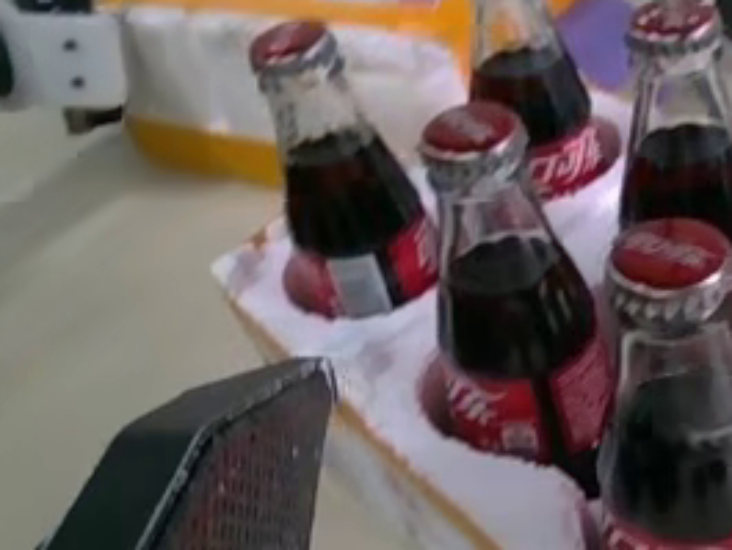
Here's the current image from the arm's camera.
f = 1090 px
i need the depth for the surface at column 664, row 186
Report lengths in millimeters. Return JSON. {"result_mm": 323}
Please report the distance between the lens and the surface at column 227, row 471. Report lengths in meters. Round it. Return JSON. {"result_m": 0.08}
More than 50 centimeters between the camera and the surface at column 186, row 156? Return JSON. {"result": true}
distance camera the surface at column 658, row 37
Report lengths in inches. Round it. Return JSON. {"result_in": 12}
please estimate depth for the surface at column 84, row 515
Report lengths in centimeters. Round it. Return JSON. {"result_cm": 7}
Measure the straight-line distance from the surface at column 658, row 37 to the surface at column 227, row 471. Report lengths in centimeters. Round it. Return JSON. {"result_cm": 25}
